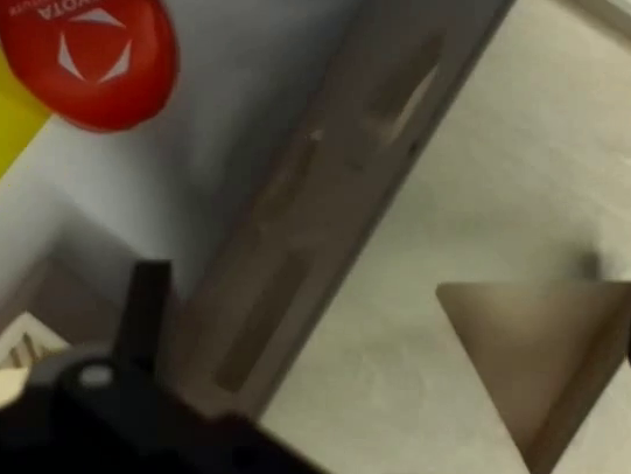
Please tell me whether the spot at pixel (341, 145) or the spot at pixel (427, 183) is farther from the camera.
the spot at pixel (341, 145)
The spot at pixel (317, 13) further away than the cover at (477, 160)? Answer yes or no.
yes
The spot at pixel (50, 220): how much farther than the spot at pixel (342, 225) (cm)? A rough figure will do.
roughly 10 cm
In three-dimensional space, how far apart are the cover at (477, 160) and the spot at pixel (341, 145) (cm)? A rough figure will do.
roughly 6 cm
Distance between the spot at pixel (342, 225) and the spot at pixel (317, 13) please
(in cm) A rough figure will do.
roughly 12 cm
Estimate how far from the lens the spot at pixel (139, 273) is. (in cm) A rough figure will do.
roughly 15 cm
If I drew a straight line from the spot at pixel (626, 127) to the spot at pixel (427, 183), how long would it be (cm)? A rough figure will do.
roughly 4 cm
